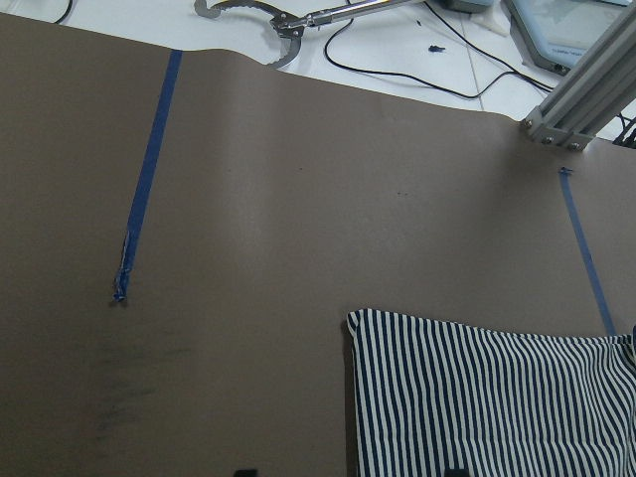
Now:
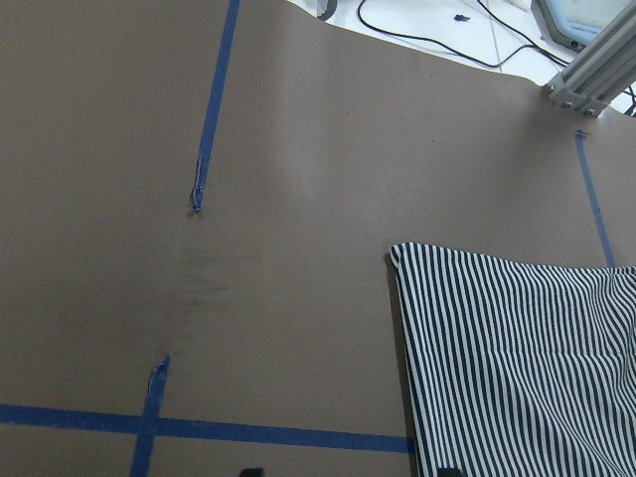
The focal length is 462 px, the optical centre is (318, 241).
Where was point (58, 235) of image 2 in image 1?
out of view
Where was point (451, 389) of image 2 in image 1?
out of view
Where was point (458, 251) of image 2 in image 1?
[424, 320]
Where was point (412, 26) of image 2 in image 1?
[384, 60]
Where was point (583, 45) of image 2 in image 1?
[567, 68]
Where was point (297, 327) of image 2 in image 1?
[236, 432]
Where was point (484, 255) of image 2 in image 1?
[455, 324]
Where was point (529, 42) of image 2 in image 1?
[509, 68]
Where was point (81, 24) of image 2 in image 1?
[1, 93]
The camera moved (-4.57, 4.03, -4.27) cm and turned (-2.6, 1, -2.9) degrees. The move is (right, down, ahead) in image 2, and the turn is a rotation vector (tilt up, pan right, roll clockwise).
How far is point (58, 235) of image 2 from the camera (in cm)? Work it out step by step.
Match in image 1: out of view, so can't triangulate
Estimated depth ≈ 30.9 cm
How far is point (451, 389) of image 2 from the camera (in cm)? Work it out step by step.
Match in image 1: out of view, so can't triangulate
Estimated depth ≈ 34.0 cm
